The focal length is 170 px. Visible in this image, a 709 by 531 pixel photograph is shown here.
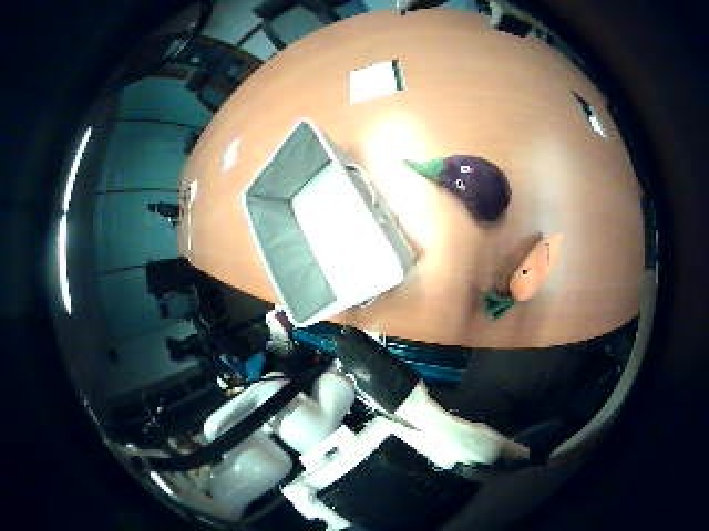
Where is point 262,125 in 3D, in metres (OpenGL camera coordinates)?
(-0.414, 0.621, -0.554)

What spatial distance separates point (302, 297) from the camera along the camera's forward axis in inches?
13.92

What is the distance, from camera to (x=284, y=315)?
52.05 inches

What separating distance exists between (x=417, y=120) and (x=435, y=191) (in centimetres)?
18.9

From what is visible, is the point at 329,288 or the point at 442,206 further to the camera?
the point at 329,288

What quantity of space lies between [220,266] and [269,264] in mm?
791

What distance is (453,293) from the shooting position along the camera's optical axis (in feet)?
1.048

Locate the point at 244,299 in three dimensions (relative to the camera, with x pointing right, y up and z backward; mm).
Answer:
(-1899, -697, -2535)

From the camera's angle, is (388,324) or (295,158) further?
(388,324)

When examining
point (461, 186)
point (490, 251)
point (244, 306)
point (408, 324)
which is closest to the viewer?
point (461, 186)

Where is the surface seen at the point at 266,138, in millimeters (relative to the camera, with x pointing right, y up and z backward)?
(-361, 513, -540)

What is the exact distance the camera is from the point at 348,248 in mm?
411

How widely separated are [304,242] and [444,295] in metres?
0.380

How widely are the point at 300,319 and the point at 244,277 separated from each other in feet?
1.758

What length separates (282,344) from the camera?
1263 millimetres

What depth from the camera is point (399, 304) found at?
0.378m

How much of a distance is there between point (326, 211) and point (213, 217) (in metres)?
0.918

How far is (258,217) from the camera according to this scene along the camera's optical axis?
1.162ft

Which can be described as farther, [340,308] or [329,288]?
[329,288]

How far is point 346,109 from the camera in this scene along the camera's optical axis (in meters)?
0.377

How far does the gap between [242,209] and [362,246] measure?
2.010ft

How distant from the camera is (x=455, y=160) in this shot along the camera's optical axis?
0.744ft

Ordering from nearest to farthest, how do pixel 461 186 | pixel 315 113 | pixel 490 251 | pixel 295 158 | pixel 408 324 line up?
1. pixel 461 186
2. pixel 490 251
3. pixel 295 158
4. pixel 408 324
5. pixel 315 113
